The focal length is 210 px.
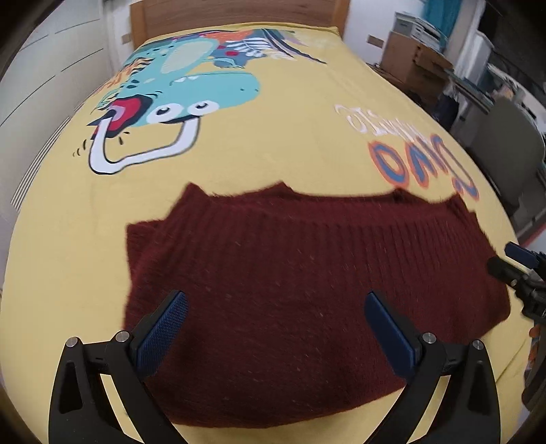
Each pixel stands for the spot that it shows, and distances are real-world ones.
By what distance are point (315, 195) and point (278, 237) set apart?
0.080m

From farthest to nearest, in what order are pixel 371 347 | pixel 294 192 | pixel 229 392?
1. pixel 294 192
2. pixel 371 347
3. pixel 229 392

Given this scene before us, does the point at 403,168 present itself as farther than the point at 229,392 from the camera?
Yes

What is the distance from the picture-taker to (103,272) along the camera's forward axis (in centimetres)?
18.5

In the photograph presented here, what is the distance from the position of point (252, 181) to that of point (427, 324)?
10.67 inches

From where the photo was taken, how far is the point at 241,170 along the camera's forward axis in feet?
0.886

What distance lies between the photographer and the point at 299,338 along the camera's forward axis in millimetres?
155

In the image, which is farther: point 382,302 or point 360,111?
point 360,111

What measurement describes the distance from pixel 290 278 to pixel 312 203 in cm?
9.6

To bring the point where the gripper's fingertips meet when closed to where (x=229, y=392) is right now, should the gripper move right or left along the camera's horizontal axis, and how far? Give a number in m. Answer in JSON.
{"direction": "left", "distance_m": 0.034}

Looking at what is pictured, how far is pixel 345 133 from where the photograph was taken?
34.3 cm

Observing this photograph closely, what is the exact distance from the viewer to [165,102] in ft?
1.242

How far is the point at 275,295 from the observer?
174mm

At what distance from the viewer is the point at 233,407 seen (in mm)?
114

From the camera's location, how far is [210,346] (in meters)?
0.141

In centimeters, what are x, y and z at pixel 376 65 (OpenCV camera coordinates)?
(89.2, -145.7, 127.8)

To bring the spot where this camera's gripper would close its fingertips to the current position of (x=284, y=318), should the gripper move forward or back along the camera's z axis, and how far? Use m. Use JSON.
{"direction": "forward", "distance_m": 0.033}

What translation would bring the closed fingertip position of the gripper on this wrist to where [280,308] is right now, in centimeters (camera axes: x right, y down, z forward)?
(0.4, 3.0, 3.7)

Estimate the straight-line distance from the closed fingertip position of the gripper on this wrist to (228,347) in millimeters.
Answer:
68

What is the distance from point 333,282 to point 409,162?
0.980 feet

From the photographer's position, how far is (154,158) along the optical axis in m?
0.276

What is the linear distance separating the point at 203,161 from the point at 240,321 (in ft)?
0.722

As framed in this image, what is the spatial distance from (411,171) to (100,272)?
49.5 centimetres

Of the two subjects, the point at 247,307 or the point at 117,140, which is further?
the point at 117,140

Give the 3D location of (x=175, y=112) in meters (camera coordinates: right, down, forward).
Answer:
(-0.205, -0.242, 0.350)

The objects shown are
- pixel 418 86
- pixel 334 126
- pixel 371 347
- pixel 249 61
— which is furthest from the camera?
pixel 418 86

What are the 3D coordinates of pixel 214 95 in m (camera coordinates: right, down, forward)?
(-0.141, -0.311, 0.398)
